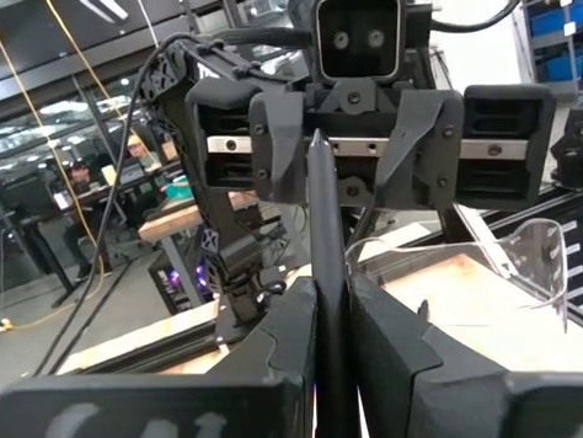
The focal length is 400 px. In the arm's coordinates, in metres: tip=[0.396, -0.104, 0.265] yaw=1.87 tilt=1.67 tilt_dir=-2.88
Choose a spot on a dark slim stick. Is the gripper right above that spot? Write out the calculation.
Dark slim stick: at (319, 234)
Spot straight below the gripper: (329, 294)
Offset right in the picture ≈ 0.003 m
Offset up in the picture ≈ 0.005 m
Picture right, in the arm's axes = (cos(yaw), sin(yaw)) = (cos(1.87), sin(1.87)) = (-0.295, 0.956)
Picture up, in the arm's axes = (-sin(yaw), cos(yaw)) = (-0.956, -0.295)
Move = offset right × picture right + offset up × picture up = 0.003 × (-0.295, 0.956) + 0.005 × (-0.956, -0.295) = (-0.006, 0.001) m
Target = tip + move = (0.396, -0.104) + (-0.006, 0.001) = (0.390, -0.103) m
Length of the move = √((-0.006)² + 0.001²) = 0.006 m
Lined up (within 0.02 m)? 0.006 < 0.02, so yes
